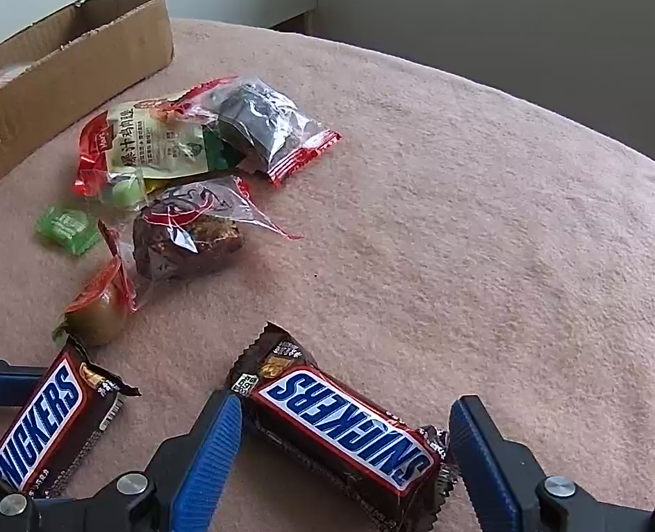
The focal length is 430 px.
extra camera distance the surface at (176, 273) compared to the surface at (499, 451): 8.5 centimetres.
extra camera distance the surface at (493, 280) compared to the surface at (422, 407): 3.7 centimetres.
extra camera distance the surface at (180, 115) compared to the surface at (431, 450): 10.3 centimetres.
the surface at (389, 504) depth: 10.5 centimetres.
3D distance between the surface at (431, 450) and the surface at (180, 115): 20.7 centimetres.
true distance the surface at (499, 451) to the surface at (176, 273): 13.7 centimetres.
